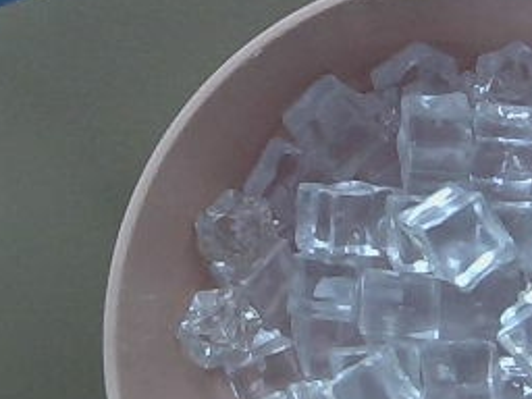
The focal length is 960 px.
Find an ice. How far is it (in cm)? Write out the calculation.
Location: (454, 225)
Edge pixels: (430, 195), (485, 275)
Size in pixels = sqrt((485 - 430)^2 + (275 - 195)^2) = 97 px
Real size: about 2.7 cm
Distance from the camera = focal length * real size / size in pixels = 960 * 2.7 / 97 = 26.7 cm
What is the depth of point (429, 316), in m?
0.290
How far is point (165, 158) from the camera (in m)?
0.258
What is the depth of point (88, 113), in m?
0.358
